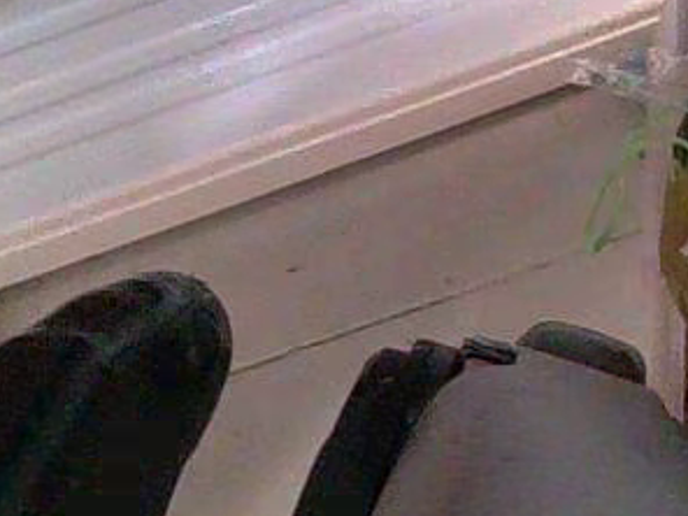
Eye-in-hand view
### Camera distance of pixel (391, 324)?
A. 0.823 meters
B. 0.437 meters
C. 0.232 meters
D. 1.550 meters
B.

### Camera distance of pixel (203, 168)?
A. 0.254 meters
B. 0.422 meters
B.

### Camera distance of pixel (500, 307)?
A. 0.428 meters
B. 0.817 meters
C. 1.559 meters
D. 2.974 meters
A.

